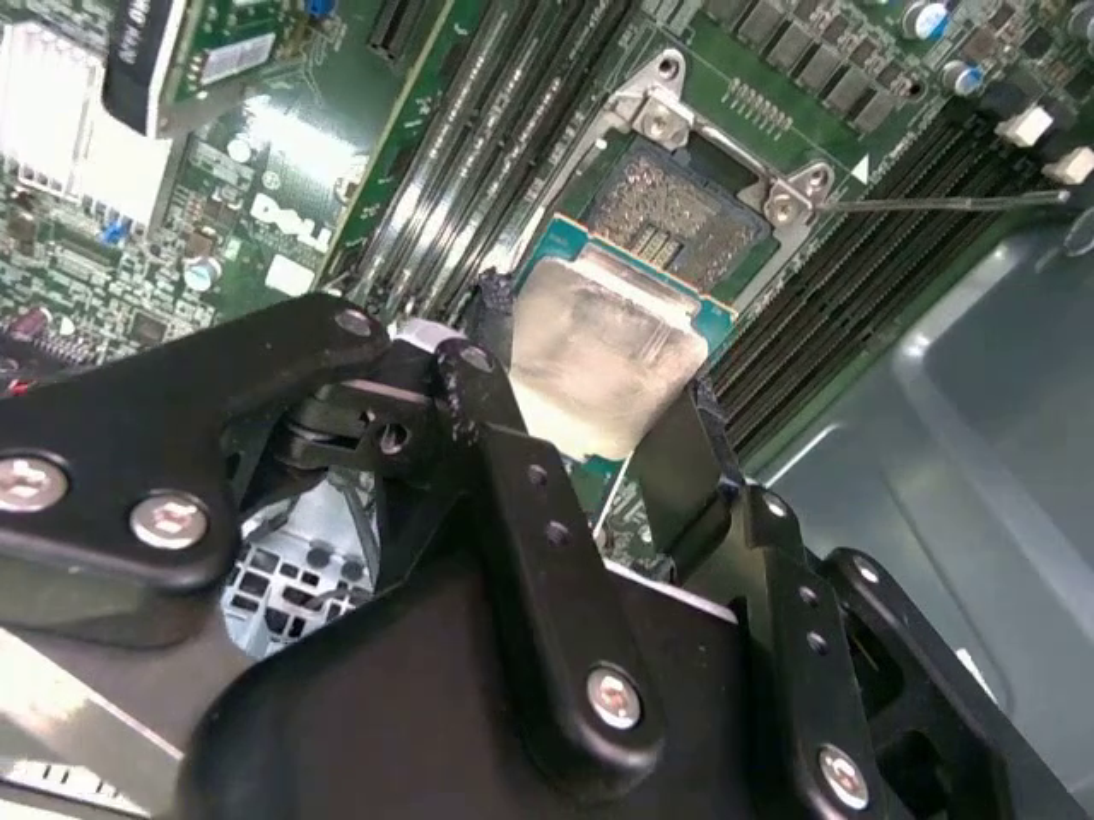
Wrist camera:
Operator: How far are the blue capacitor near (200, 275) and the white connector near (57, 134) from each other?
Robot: About 2.0 inches
